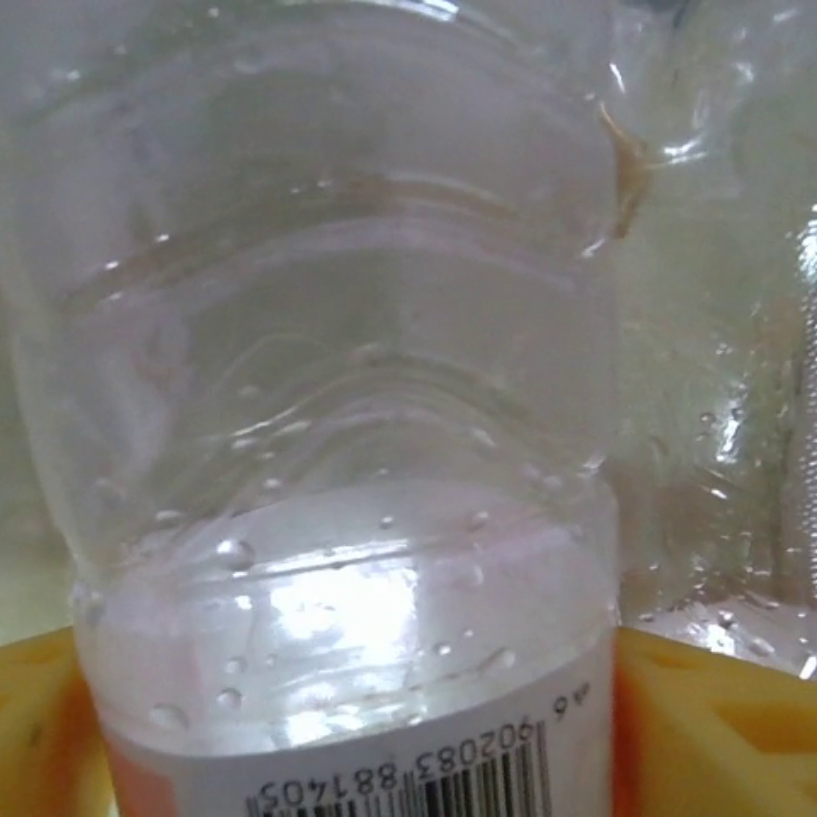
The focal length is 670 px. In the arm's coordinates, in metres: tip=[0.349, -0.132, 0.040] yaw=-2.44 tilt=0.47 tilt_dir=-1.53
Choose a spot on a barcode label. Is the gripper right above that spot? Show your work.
Barcode label: pixel (506, 783)
Spot straight below the gripper: (353, 617)
Error right in the image ≈ 0.004 m
Error up in the image ≈ -0.001 m
Image right, in the arm's axes = (cos(yaw), sin(yaw)) = (cos(-2.44), sin(-2.44)) = (-0.764, -0.645)
Image up, in the arm's axes = (-sin(yaw), cos(yaw)) = (0.645, -0.764)
Move = error right × image right + error up × image up = 0.004 × (-0.764, -0.645) + (-0.001) × (0.645, -0.764) = (-0.004, -0.002) m
Target = tip + move = (0.349, -0.132) + (-0.004, -0.002) = (0.345, -0.134) m
Distance to move = √((-0.004)² + (-0.002)²) = 0.004 m
Lined up (within 0.02 m)? 0.004 < 0.02, so yes
